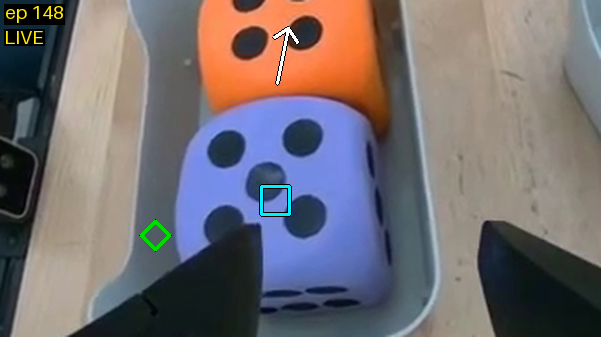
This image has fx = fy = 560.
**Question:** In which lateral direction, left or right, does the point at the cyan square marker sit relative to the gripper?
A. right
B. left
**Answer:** B

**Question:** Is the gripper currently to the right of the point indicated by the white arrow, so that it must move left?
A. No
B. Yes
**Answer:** B

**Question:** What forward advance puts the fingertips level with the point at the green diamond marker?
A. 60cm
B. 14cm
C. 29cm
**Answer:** B

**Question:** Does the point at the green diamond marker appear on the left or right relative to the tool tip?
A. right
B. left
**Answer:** B

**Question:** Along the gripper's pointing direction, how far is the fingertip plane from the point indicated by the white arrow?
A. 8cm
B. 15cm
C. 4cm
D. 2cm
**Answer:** B

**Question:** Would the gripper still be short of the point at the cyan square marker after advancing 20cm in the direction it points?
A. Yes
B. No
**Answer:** B

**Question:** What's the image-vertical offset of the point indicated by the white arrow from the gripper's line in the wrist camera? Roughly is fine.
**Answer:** 2cm up

